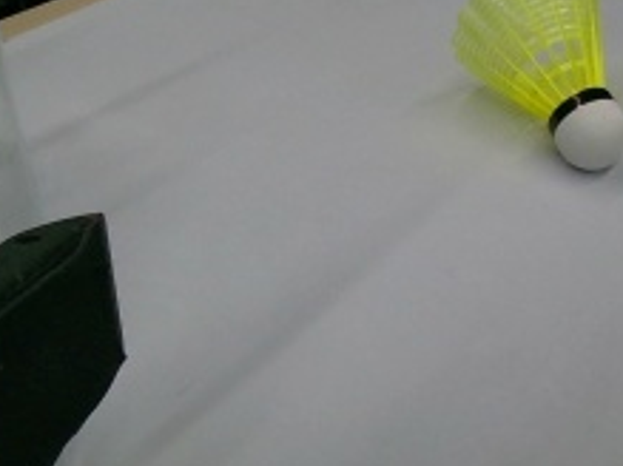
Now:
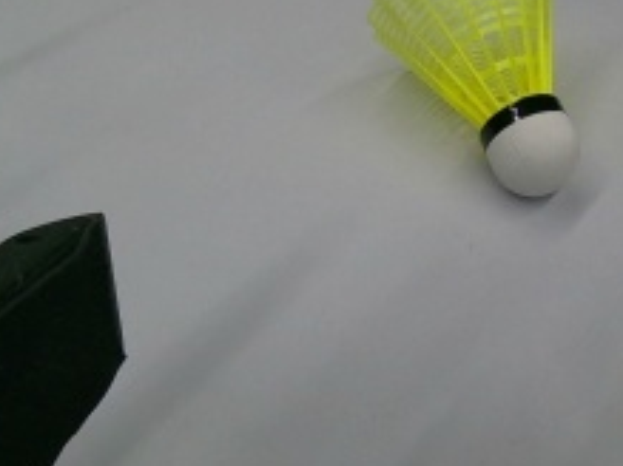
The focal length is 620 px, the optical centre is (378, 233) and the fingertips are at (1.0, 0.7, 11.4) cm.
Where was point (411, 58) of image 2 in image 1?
[489, 68]
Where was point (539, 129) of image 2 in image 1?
[596, 113]
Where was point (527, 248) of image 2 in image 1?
[584, 214]
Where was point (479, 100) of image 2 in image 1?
[547, 95]
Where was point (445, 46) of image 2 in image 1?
[519, 55]
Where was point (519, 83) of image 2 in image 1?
[579, 80]
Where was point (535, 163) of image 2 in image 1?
[594, 141]
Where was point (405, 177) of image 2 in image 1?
[485, 160]
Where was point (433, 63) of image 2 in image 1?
[509, 69]
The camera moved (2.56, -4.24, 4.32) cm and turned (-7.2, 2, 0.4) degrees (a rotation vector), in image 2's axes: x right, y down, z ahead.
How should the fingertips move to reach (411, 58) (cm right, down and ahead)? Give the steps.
In image 1: (489, 68)
Lens distortion: small
Without the rotation = (489, 68) rotated by (7.2, -2, -0.4) degrees = (470, -18)
Shift in y = -18 − 58 = -76 px
Pixels from centre = -18 − 233 = -251 px
Depth = (focal length × move down − pixels from centre × move ahead) / shift = (620 × (-4.24) − (-251) × 4.32) / (-76) = (-2628.8 − (-1084.32)) / (-76) = -1544.48 / (-76) = 20.3 cm
Right of the camera = (x − centre x) × depth / focal length = (411 − 378) × 20.3 / 620 = 1.1 cm
Down from the camera = (y − centre y) × depth / focal length = (58 − 233) × 20.3 / 620 = -5.7 cm
From the fingertips = (right, down, depth) − fingertips = (1.1, -5.7, 20.3) − (1.0, 0.7, 11.4) = (0.1, -6.4, 8.9) cm
Would the fingertips close on that exact spot? no
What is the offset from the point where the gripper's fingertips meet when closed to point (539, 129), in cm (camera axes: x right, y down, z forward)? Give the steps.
In image 1: (596, 113)
Lens distortion: small
Without the rotation = (596, 113) rotated by (7.2, -2, -0.4) degrees = (578, 30)
Shift in y = 30 − 129 = -99 px
Pixels from centre = 30 − 233 = -203 px
Depth = (focal length × move down − pixels from centre × move ahead) / shift = (620 × (-4.24) − (-203) × 4.32) / (-99) = (-2628.8 − (-876.96)) / (-99) = -1751.84 / (-99) = 17.7 cm
Right of the camera = (x − centre x) × depth / focal length = (539 − 378) × 17.7 / 620 = 4.6 cm
Down from the camera = (y − centre y) × depth / focal length = (129 − 233) × 17.7 / 620 = -3.0 cm
From the fingertips = (right, down, depth) − fingertips = (4.6, -3.0, 17.7) − (1.0, 0.7, 11.4) = (3.6, -3.7, 6.3) cm
Would the fingertips close on that exact spot? no
